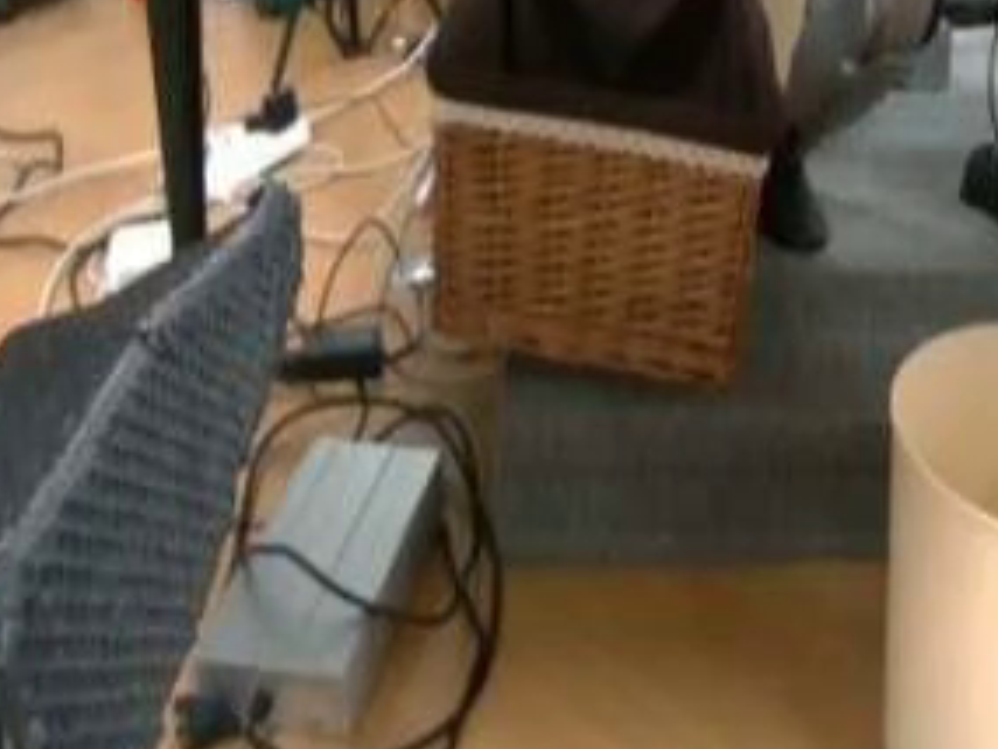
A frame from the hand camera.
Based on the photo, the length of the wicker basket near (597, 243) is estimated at 29.7 centimetres.
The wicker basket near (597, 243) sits 105.3 centimetres from the camera.
